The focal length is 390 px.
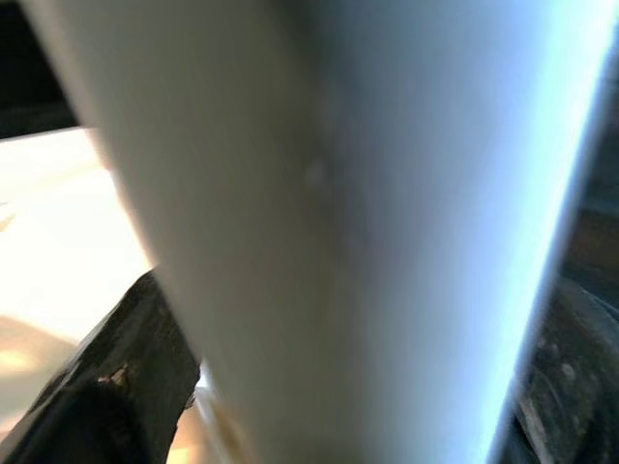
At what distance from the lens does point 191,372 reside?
2.69 inches

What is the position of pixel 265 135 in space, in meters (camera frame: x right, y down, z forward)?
(-0.007, -0.014, 0.060)

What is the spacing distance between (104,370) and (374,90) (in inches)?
2.36

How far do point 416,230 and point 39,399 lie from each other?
0.244 feet

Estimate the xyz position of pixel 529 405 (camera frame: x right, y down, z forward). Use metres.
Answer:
(0.038, 0.031, 0.068)

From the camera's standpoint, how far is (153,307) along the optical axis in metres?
0.070

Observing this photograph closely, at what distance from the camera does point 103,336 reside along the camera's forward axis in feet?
0.225

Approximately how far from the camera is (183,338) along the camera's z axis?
0.218ft

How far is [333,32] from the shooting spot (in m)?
0.055

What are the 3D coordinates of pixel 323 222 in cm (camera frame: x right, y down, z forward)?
(0.2, -0.1, 5.9)

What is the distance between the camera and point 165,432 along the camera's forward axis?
6.5 centimetres

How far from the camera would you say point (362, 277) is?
6.0cm

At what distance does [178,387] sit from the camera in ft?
0.213

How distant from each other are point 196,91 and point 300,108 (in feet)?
0.062

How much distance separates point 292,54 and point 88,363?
0.188 ft

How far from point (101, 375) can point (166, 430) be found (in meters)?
0.015

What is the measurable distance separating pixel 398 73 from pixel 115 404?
65 mm

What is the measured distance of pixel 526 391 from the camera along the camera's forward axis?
0.224ft
